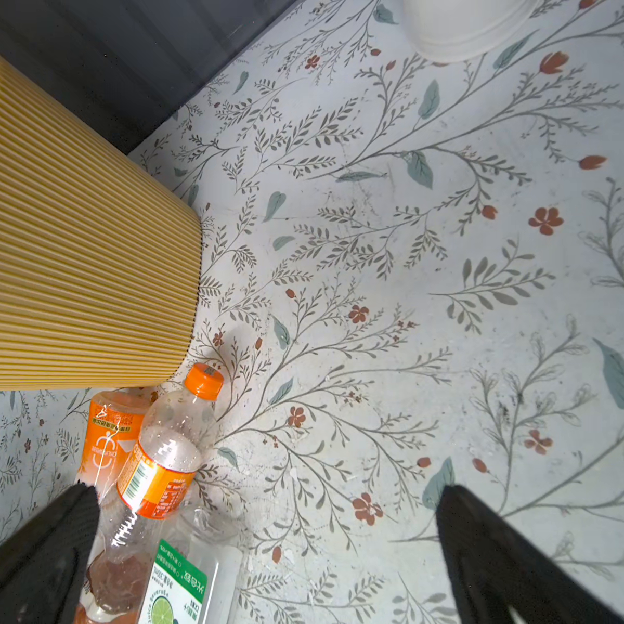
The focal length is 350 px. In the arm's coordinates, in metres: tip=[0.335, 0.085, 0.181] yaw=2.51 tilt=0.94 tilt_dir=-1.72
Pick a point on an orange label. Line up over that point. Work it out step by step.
Orange label: pixel (153, 488)
Going straight down, the gripper lands at: (403, 461)
Error right in the image ≈ -0.178 m
Error up in the image ≈ -0.020 m
Image right, in the arm's axes = (cos(yaw), sin(yaw)) = (cos(2.51), sin(2.51)) = (-0.807, 0.590)
Image up, in the arm's axes = (-sin(yaw), cos(yaw)) = (-0.590, -0.807)
Move = error right × image right + error up × image up = -0.178 × (-0.807, 0.590) + (-0.020) × (-0.590, -0.807) = (0.155, -0.089) m
Goal = tip + move = (0.335, 0.085) + (0.155, -0.089) = (0.490, -0.004) m
Length of the move = √(0.155² + (-0.089)²) = 0.179 m
Lined up already (within 0.02 m)? 0.179 ≥ 0.02, so no
